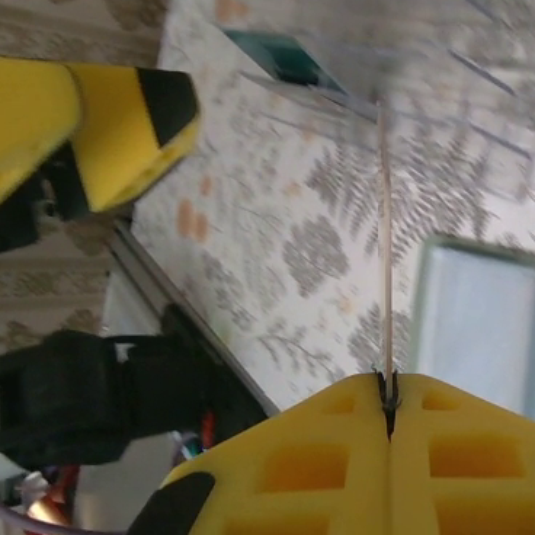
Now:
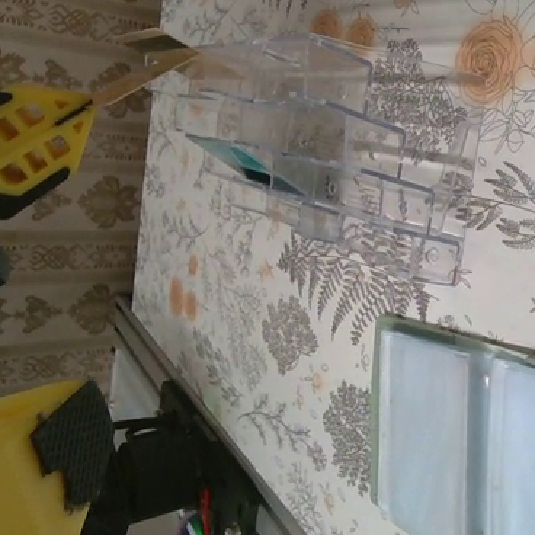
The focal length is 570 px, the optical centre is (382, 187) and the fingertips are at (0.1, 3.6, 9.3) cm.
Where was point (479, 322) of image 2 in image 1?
out of view
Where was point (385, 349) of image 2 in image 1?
[434, 267]
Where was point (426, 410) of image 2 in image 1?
[478, 332]
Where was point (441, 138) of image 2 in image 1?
[517, 44]
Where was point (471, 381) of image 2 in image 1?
out of view
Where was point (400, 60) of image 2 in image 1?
out of view
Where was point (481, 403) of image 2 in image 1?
out of view
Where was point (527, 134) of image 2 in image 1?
out of view
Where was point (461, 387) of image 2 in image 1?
[523, 307]
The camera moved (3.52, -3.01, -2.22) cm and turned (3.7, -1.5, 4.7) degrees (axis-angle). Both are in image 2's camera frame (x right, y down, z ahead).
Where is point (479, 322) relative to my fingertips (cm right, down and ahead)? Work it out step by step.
In image 1: out of view, so can't triangulate
Estimated depth ≈ 26.4 cm
Right of the camera = (x − centre x) × depth ÷ focal length = (479 − 382) × 26.4 ÷ 570 = 4.5 cm
Down from the camera = (y − centre y) × depth ÷ focal length = (322 − 187) × 26.4 ÷ 570 = 6.3 cm
Offset = (right, down, depth) − fingertips = (4.5, 6.3, 26.4) − (0.1, 3.6, 9.3) = (4.4, 2.7, 17.1) cm
Between the fingers? no
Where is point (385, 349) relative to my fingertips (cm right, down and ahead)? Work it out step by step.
In image 1: (434, 267)
Lens distortion: small
Without the rotation = (434, 267) rotated by (-3.7, 1.5, -4.7) degrees = (458, 300)
Shift in x = 458 − 385 = 73 px
Pixels from centre = 458 − 382 = 76 px
Depth = (focal length × move right − pixels from centre × move ahead) ÷ shift = (570 × 3.52 − 76 × (-2.22)) ÷ 73 = (2006.4 − (-168.72)) ÷ 73 = 2175.12 ÷ 73 = 29.8 cm
Right of the camera = (x − centre x) × depth ÷ focal length = (385 − 382) × 29.8 ÷ 570 = 0.2 cm
Down from the camera = (y − centre y) × depth ÷ focal length = (349 − 187) × 29.8 ÷ 570 = 8.5 cm
Offset = (right, down, depth) − fingertips = (0.2, 8.5, 29.8) − (0.1, 3.6, 9.3) = (0.1, 4.9, 20.5) cm
Between the fingers? no
